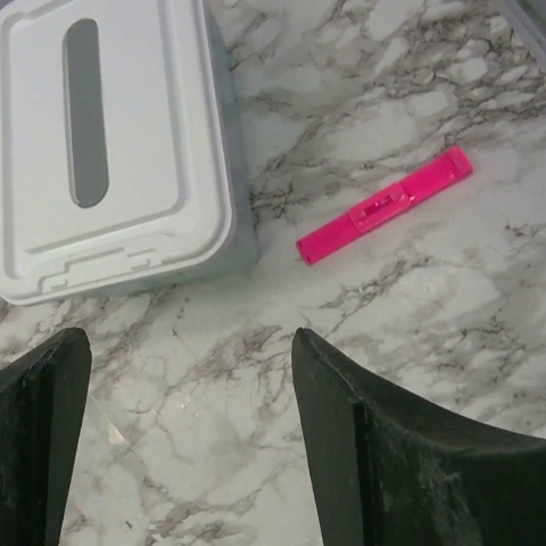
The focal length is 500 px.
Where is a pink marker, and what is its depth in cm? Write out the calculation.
Location: (449, 170)
Edge pixels: (299, 252), (466, 157)
Size in the image = √((466 - 299)² + (252 - 157)²) = 192 px
Actual size ≈ 15.9 cm
Distance = focal length × actual size / size in the image = 500 × 15.9 / 192 = 41.4 cm
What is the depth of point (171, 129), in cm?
35.4
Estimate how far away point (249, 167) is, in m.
0.499
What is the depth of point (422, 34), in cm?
45.1
